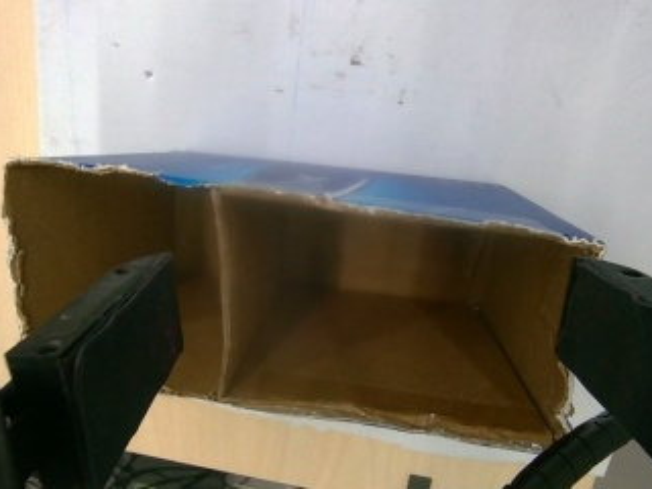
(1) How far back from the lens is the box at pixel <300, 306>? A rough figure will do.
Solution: 0.31 metres.
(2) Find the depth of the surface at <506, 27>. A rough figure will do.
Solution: 0.29 metres.
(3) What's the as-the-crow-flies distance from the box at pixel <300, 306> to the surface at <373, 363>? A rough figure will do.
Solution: 0.08 metres.
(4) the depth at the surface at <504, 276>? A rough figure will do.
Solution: 0.28 metres.
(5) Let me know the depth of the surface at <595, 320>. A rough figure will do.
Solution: 0.09 metres.
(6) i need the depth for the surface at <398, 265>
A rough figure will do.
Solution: 0.34 metres.
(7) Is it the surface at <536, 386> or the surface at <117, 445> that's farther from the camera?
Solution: The surface at <536, 386>.
